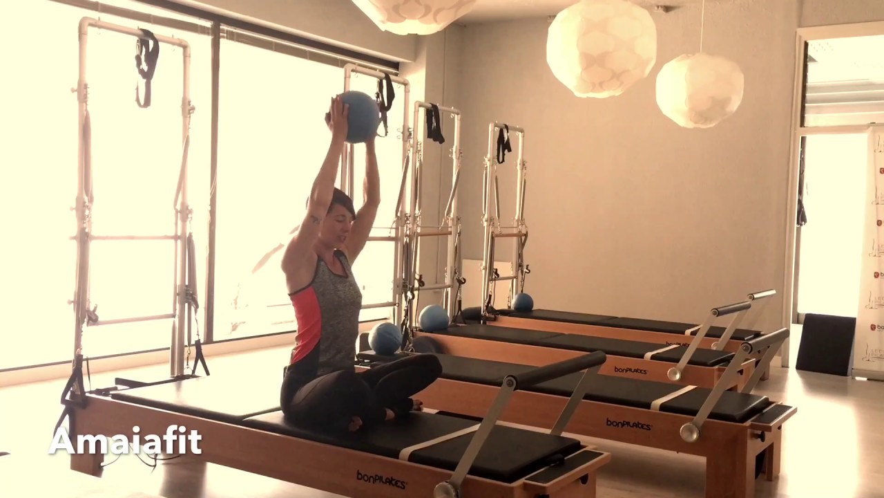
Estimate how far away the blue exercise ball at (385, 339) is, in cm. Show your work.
Endpoints: (368, 338), (402, 338)
True size ≈ 17.8 cm
Size in the image = 402 - 368 = 34 px
Focal length ≈ 840 px
Distance = focal length * true size / size in the image = 840 * 17.8 / 34 = 439.8 cm
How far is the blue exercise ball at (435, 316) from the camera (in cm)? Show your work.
Endpoints: (418, 319), (449, 319)
True size ≈ 19.7 cm
Size in the image = 449 - 418 = 31 px
Distance = focal length * true size / size in the image = 840 * 19.7 / 31 = 533.8 cm
